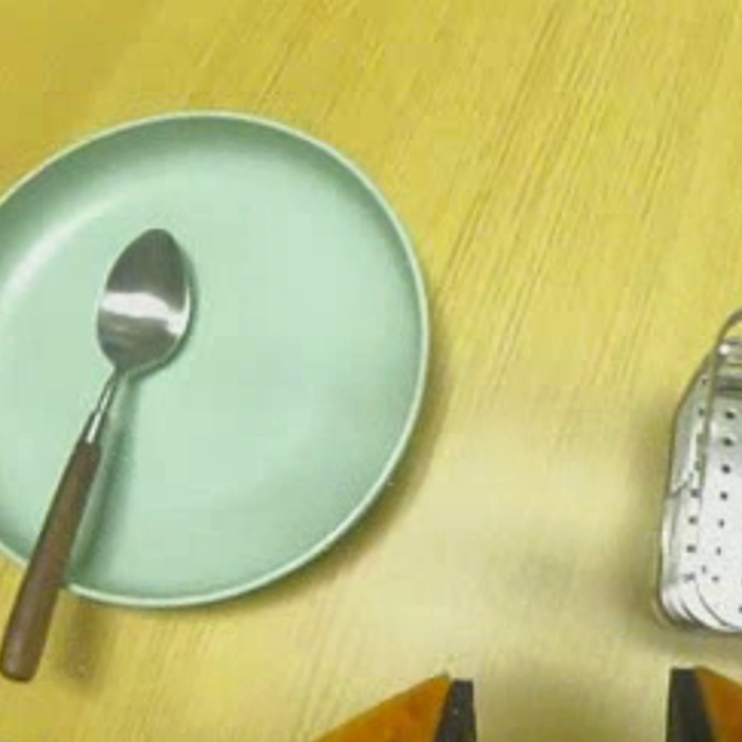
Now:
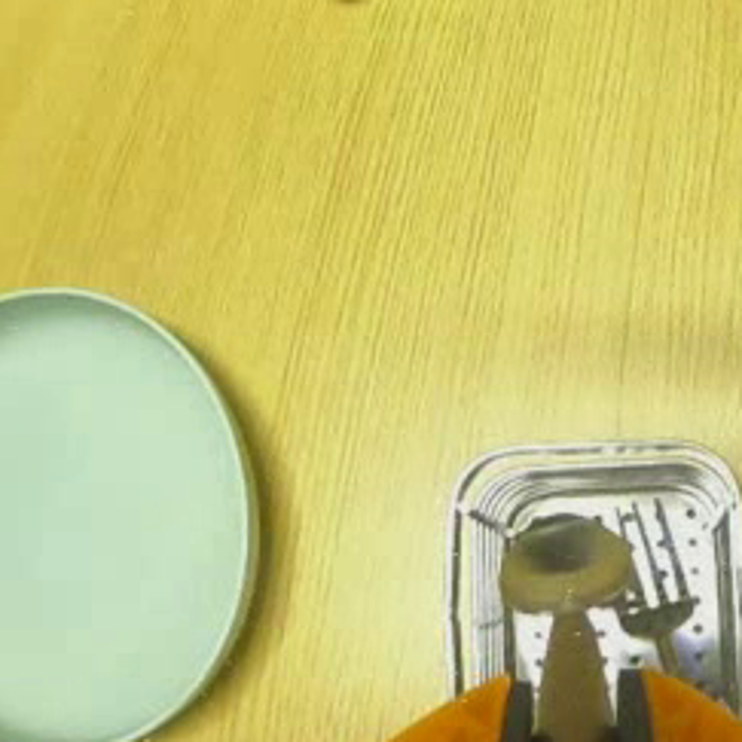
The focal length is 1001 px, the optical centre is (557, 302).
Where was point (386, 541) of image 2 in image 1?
[535, 430]
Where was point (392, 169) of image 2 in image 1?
[583, 82]
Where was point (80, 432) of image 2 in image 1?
[232, 266]
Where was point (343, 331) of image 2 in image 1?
[517, 217]
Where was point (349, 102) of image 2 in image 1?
[546, 15]
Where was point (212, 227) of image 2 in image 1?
[393, 101]
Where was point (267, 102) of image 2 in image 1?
[463, 0]
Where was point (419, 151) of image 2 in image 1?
[611, 71]
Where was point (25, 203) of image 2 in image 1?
[188, 45]
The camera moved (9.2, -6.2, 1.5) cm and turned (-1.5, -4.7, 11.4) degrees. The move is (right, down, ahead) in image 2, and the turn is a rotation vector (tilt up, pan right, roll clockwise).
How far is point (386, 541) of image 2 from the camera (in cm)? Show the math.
Match in image 1: (535, 430)
Lens distortion: too large to triangulate
Depth by eye ≈ 35.0 cm
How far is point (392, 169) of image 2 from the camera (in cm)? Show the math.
Match in image 1: (583, 82)
Lens distortion: too large to triangulate
Depth by eye ≈ 41.1 cm
